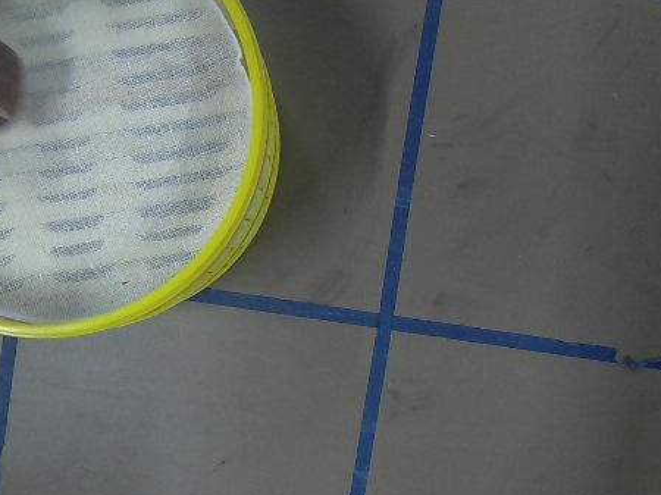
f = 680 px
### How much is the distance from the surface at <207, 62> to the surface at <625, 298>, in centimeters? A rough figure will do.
30cm

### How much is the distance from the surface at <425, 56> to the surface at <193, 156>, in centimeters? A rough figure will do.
18cm

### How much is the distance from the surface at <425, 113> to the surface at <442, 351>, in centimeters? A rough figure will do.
16cm

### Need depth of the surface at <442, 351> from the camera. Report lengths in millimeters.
443mm

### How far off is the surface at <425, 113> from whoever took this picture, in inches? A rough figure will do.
17in

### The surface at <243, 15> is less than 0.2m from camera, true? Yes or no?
no

